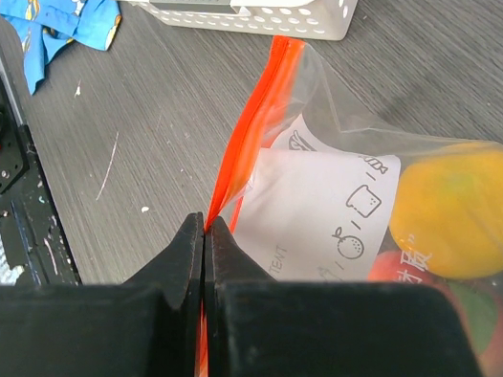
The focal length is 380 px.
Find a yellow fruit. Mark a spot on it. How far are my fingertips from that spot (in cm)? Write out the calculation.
Where the fingertips would meet: at (204, 222), depth ≈ 14.9 cm
Yellow fruit: at (456, 215), depth ≈ 21.6 cm
Forward = object depth - fingertip depth = 21.6 - 14.9 = 6.7 cm
Right of the fingertips ≈ 14.5 cm
Down from the fingertips ≈ 0.4 cm
Total distance = sqrt(forward^2 + right^2 + down^2) = sqrt(6.7^2 + 14.5^2 + 0.4^2) = 16.0 cm
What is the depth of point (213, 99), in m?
0.353
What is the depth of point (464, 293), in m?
0.219
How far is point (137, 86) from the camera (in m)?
0.408
